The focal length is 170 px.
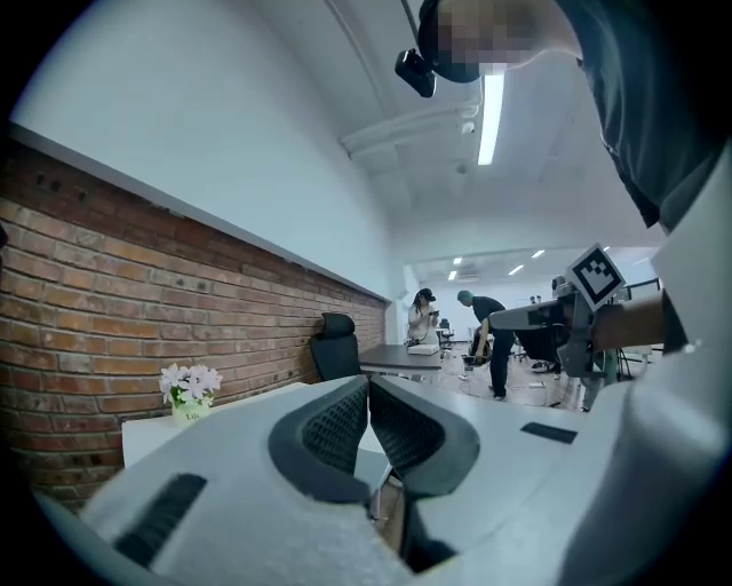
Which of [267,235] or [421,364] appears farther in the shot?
[421,364]

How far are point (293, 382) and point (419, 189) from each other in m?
3.04

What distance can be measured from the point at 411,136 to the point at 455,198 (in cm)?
171.6

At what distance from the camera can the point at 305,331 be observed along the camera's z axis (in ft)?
3.52

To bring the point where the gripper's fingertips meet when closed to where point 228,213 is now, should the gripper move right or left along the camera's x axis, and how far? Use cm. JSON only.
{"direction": "left", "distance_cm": 51.5}

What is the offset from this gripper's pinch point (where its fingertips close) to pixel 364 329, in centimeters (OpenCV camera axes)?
(-2.0, 36.9, 186.9)

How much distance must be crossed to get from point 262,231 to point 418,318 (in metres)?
2.25

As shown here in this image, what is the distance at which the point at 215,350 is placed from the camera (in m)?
0.54

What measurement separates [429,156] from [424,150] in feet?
0.39

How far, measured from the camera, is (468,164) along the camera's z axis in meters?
1.85

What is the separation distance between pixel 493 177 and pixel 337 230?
9.182 feet

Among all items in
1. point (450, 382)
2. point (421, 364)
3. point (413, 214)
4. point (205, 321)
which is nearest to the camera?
point (205, 321)

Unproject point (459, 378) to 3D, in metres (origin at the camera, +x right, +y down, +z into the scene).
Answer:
(1.736, 1.586, 2.784)

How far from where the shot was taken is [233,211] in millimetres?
531

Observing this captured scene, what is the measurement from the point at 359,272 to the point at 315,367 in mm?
931

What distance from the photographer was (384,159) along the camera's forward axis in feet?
6.22

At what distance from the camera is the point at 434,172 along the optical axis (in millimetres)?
2112

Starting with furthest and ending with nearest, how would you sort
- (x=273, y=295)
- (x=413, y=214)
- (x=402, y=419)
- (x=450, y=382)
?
(x=413, y=214) → (x=450, y=382) → (x=273, y=295) → (x=402, y=419)

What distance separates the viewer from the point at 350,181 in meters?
1.59

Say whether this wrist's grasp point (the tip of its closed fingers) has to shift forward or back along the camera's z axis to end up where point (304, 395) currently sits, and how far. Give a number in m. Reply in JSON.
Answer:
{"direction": "back", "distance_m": 0.027}

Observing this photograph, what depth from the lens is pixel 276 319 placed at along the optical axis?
86.2cm

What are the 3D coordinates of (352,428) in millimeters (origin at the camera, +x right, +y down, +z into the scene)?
(-8, 82, 89)

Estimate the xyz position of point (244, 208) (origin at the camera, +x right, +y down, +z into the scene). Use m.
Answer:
(-0.487, -0.338, 0.572)

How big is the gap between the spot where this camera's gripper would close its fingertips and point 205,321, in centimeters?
75.0

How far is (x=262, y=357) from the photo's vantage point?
0.75 meters

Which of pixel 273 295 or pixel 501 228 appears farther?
pixel 501 228

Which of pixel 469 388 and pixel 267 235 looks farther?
pixel 469 388
